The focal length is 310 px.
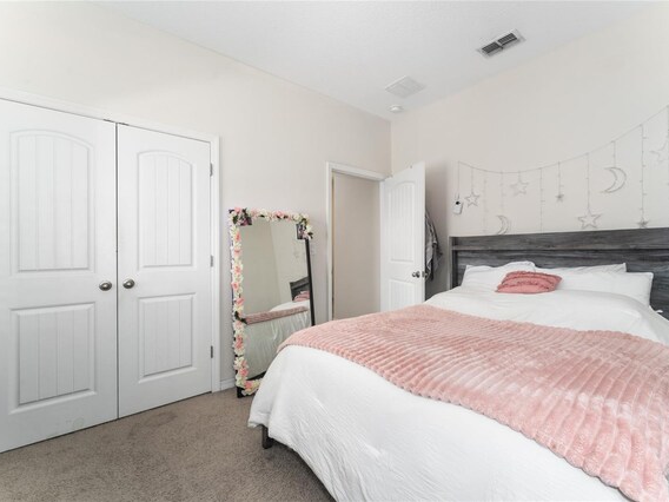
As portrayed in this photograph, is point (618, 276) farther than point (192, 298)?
No

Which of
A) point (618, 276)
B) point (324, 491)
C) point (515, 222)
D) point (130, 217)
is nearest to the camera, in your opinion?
point (324, 491)

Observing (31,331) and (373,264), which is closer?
(31,331)

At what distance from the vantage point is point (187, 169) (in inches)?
96.6

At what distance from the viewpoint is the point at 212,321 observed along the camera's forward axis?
256 centimetres

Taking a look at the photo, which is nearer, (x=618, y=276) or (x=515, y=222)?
(x=618, y=276)

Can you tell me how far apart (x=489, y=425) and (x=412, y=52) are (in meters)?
2.70

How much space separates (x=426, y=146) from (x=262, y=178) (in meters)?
1.86

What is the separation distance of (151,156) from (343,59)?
5.62 feet

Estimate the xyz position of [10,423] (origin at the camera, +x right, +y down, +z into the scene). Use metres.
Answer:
(-1.85, 0.99, 1.86)

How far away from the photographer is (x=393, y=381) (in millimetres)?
1074

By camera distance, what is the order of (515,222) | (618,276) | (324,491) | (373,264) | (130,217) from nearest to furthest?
(324,491), (618,276), (130,217), (515,222), (373,264)

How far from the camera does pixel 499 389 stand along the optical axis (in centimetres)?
92

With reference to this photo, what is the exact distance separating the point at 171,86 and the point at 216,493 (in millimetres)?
2642

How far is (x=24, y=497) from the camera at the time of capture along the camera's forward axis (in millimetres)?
1497

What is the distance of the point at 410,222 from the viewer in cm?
319

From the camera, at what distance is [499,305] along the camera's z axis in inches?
78.4

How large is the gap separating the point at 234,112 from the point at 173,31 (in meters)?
0.66

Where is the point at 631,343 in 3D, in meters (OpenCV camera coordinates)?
(1.35, 0.42, 1.35)

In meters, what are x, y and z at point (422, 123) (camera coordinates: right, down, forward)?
(1.00, -1.45, 3.47)

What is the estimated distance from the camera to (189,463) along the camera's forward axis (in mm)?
1684

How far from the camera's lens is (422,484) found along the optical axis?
0.89 m

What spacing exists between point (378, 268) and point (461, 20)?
9.17 feet
